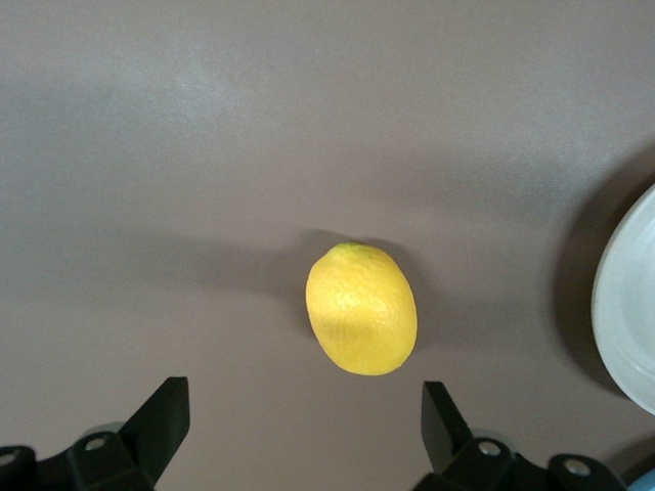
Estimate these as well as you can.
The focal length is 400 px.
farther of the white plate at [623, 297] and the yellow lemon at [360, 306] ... the white plate
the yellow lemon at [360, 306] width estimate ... 6.0 centimetres
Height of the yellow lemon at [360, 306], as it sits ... 6.0 centimetres
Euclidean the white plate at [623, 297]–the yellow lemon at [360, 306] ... 17.5 centimetres
